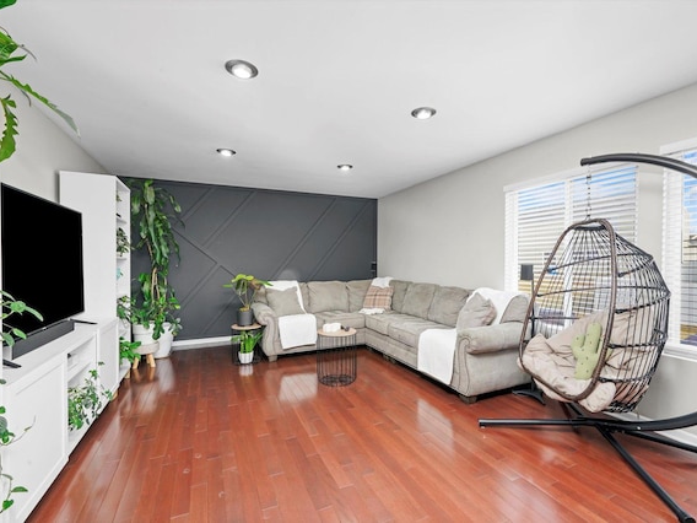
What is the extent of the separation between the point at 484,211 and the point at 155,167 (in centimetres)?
409

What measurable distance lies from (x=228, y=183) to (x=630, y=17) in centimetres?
468

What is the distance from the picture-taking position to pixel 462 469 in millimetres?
2019

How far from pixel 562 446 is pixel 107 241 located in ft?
13.3

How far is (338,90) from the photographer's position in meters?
2.28

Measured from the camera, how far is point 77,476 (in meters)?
2.01

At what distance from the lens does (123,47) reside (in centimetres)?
185

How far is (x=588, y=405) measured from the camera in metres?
2.06

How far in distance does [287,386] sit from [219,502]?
162 cm

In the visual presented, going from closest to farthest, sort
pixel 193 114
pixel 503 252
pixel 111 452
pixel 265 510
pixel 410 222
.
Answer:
pixel 265 510, pixel 111 452, pixel 193 114, pixel 503 252, pixel 410 222

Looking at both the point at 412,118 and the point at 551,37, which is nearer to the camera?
the point at 551,37

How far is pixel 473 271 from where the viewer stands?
13.3 feet

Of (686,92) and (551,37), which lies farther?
(686,92)

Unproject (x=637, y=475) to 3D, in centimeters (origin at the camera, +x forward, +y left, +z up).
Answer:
(193, -173, -128)

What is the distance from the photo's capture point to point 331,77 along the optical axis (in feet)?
6.97

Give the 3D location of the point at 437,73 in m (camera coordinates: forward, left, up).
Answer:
(2.07, -0.56, 1.19)

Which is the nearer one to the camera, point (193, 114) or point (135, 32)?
point (135, 32)

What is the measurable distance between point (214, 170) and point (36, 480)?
136 inches

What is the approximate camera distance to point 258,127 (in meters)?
2.92

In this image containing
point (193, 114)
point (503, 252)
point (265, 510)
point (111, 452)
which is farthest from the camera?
point (503, 252)

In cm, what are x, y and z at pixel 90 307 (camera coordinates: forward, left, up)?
(302, 232, -41)

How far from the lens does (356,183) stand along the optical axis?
5006 mm

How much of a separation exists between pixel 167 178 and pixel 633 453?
5.71 metres
